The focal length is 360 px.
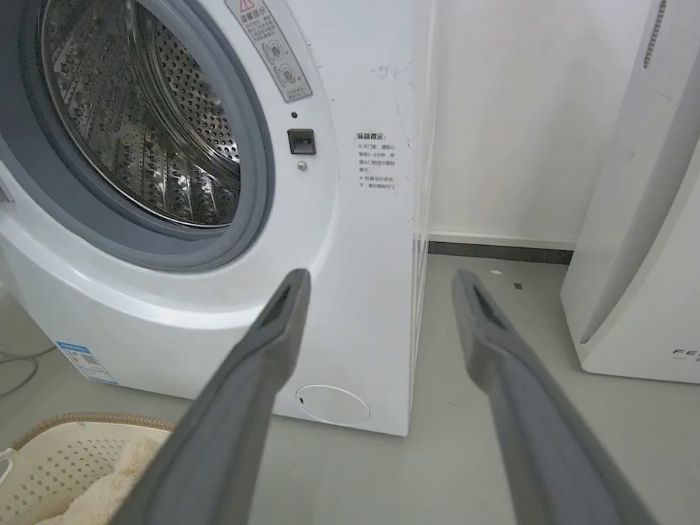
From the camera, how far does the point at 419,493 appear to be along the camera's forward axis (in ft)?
1.683

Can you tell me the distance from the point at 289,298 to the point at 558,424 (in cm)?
6.8

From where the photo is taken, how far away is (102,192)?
50.7 cm

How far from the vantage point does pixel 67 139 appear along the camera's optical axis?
48.3cm

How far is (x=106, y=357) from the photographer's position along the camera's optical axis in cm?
61.8

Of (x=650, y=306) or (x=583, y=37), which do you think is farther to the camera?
(x=583, y=37)

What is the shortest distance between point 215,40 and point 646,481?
75.9cm

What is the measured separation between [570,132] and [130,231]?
0.799 meters

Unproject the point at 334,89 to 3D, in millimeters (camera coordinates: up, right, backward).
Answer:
(126, -11, -261)

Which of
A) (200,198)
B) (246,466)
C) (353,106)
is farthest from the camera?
(200,198)

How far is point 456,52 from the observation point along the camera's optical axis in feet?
2.192

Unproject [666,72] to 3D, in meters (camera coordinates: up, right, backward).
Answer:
(0.229, 0.380, -0.391)

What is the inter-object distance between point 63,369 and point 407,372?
747 mm

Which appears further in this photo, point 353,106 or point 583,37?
point 583,37

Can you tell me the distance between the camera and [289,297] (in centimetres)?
9.8

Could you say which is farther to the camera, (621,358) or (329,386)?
(621,358)

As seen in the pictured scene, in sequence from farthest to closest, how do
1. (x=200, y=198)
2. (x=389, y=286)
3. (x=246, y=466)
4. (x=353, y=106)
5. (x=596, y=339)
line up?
(x=200, y=198), (x=596, y=339), (x=389, y=286), (x=353, y=106), (x=246, y=466)

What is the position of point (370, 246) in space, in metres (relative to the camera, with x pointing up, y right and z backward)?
(0.015, 0.019, -0.339)

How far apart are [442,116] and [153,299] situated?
2.096 feet

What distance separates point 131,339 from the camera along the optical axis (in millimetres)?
554

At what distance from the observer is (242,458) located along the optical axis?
0.063 metres

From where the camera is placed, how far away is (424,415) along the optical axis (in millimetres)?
607

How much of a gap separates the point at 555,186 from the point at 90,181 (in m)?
0.857
